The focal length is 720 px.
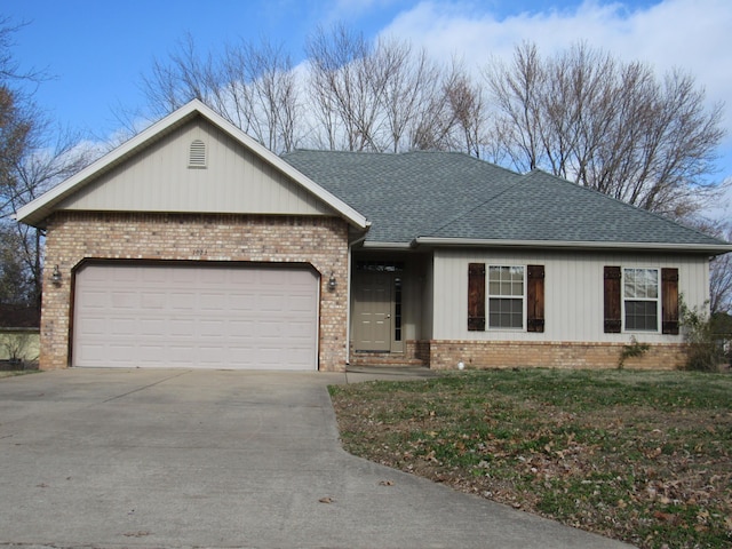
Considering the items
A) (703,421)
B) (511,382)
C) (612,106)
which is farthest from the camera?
(612,106)

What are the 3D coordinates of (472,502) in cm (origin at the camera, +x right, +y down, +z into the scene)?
(86, 183, 580)

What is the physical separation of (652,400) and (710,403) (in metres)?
0.77

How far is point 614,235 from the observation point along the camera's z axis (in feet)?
53.5

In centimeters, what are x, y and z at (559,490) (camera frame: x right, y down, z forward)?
(161, 179, 602)

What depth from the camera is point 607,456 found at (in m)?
6.96

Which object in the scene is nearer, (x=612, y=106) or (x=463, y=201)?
(x=463, y=201)

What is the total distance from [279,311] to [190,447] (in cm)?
775

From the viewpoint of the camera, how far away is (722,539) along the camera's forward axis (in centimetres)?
489

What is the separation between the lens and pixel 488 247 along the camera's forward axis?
1609 centimetres

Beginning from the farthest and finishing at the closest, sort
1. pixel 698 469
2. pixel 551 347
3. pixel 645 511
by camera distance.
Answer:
pixel 551 347
pixel 698 469
pixel 645 511

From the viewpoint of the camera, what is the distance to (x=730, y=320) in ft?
58.2

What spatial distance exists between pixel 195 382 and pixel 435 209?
809cm

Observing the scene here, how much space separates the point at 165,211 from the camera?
1469 cm

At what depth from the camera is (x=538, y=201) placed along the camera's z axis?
17.9 metres

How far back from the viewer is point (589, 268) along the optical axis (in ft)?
53.7

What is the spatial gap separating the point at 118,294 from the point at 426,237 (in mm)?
6567

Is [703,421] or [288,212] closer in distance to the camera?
[703,421]

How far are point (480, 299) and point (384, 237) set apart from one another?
8.67 feet

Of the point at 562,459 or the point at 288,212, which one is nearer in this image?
the point at 562,459

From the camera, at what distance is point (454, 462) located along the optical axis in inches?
269

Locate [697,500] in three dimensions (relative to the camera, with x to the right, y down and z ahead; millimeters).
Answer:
(2595, 1770, 5680)

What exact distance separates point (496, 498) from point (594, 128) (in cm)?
2848
